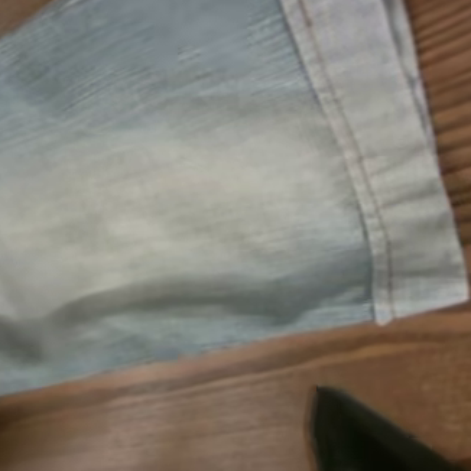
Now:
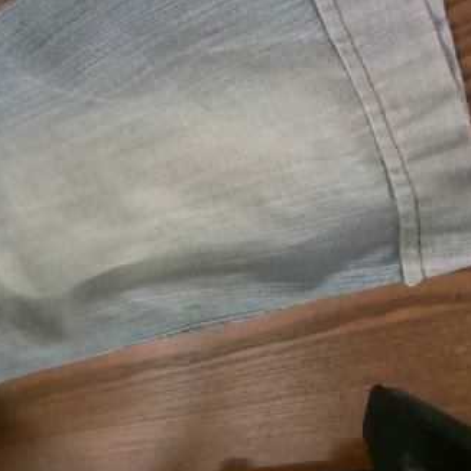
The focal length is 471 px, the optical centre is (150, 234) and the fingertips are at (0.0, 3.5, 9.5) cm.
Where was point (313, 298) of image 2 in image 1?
[289, 332]
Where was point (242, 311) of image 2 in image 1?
[219, 341]
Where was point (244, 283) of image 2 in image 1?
[223, 315]
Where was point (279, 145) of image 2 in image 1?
[261, 184]
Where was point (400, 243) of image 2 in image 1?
[373, 284]
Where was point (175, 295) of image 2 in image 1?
[155, 323]
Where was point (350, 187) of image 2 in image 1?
[327, 227]
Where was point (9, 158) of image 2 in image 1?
out of view
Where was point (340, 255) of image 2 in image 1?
[315, 292]
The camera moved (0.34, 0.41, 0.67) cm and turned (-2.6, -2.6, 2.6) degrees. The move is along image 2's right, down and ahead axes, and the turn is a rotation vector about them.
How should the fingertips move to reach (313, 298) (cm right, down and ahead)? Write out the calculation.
Match in image 1: (289, 332)
Lens distortion: small
Corrected for the turn = (289, 332) rotated by (2.6, 2.6, -2.6) degrees = (315, 304)
Parallax in y = 304 − 298 = 6 px, too small to triangulate
Depth by eye ≈ 20.7 cm
Right of the camera = (x − centre x) × depth / focal length = (313 − 150) × 20.7 / 471 = 7.2 cm
Down from the camera = (y − centre y) × depth / focal length = (298 − 234) × 20.7 / 471 = 2.8 cm
From the fingertips = (right, down, depth) − fingertips = (7.2, 2.8, 20.7) − (0.0, 3.5, 9.5) = (7.2, -0.7, 11.2) cm
If I closed now, would that point be between the fingertips? no
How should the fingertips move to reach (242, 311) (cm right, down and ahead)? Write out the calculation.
Match in image 1: (219, 341)
Lens distortion: small
Corrected for the turn = (219, 341) rotated by (2.6, 2.6, -2.6) degrees = (245, 316)
Parallax in y = 316 − 311 = 5 px, too small to triangulate
Depth by eye ≈ 23.0 cm
Right of the camera = (x − centre x) × depth / focal length = (242 − 150) × 23.0 / 471 = 4.5 cm
Down from the camera = (y − centre y) × depth / focal length = (311 − 234) × 23.0 / 471 = 3.8 cm
From the fingertips = (right, down, depth) − fingertips = (4.5, 3.8, 23.0) − (0.0, 3.5, 9.5) = (4.5, 0.3, 13.5) cm
If I closed now, would that point be between the fingertips? no
